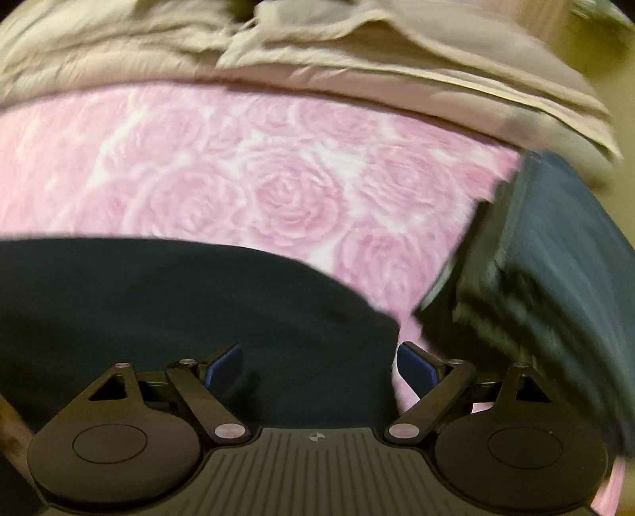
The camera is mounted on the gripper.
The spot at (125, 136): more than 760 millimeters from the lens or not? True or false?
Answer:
False
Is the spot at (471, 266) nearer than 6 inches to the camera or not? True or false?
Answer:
False
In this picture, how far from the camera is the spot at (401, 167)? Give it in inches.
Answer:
12.4 inches
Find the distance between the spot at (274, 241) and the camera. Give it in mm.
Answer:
247 millimeters
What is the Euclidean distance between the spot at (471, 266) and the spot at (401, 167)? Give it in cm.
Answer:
16.2 centimeters
